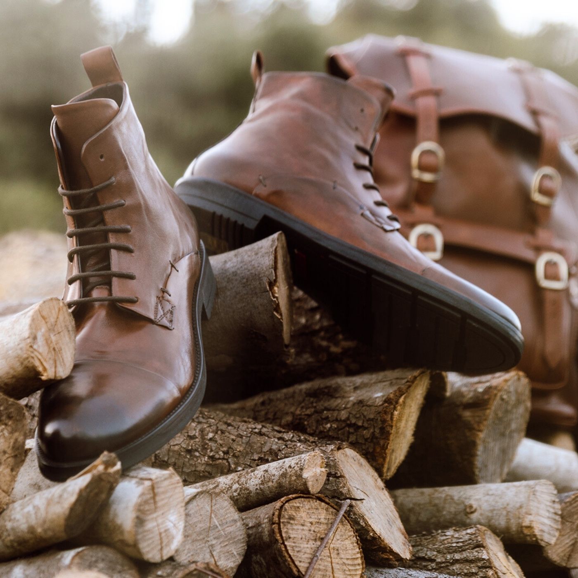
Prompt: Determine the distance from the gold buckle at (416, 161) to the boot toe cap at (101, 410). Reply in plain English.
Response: Around 22in.

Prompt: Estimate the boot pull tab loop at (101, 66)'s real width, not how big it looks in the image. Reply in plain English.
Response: Approximately 1in.

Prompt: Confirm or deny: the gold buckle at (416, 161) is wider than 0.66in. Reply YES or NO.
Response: YES

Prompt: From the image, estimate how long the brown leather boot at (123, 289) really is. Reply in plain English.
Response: It comes to about 11in.

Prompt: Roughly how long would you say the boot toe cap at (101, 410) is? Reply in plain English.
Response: It's about 3in long.

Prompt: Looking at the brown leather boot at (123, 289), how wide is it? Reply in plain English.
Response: Something like 4in.

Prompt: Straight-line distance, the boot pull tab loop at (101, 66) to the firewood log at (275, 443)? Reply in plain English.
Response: Close to 12in.

